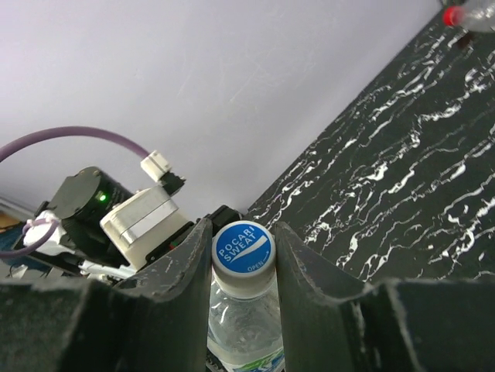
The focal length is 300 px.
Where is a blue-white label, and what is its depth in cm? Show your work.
Pixel: (244, 247)
Edge pixels: (216, 248), (273, 248)
Apparent size = 273 - 216 = 57 px
True size ≈ 2.5 cm
Depth = focal length · true size / apparent size = 300 · 2.5 / 57 = 13.2 cm
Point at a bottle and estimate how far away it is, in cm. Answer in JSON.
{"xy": [244, 328], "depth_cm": 15.1}
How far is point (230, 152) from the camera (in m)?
0.78
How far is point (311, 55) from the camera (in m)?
0.70
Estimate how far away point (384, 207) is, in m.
0.50
